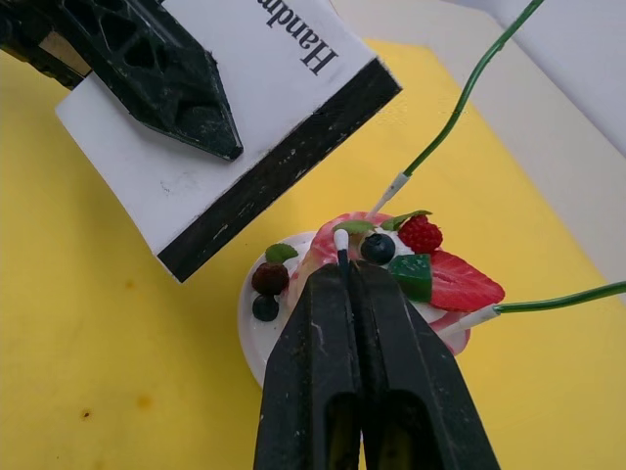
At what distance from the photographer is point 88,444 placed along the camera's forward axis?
0.158 metres

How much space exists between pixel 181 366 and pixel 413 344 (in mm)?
152

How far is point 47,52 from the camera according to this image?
0.119 m

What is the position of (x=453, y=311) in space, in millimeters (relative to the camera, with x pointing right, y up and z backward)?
(57, -31, -154)

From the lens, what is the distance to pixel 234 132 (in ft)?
0.342

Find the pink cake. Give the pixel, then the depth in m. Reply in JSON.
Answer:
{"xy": [411, 253], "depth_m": 0.160}

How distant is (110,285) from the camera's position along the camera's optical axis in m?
0.196

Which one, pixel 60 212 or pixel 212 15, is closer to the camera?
pixel 212 15

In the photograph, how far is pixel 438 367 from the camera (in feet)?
0.208

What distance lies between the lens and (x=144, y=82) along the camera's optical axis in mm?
103

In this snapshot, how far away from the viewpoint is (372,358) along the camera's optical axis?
2.56 inches

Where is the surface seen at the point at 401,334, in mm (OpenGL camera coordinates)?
(16, -17, -67)

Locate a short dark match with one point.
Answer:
(342, 244)

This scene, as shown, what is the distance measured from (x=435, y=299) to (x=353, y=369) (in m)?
0.099

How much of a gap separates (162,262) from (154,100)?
0.147ft

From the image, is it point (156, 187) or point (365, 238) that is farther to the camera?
point (365, 238)

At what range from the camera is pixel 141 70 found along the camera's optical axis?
10.3cm

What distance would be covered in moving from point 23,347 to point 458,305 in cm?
18.8

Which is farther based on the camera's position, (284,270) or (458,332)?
(284,270)
